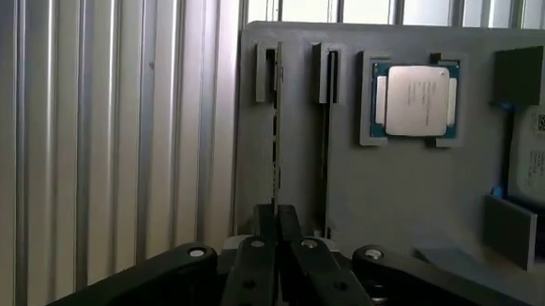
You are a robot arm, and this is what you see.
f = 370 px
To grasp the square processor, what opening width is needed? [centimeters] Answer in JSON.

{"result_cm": 5.1}

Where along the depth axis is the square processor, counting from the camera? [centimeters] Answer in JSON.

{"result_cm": 21.9}

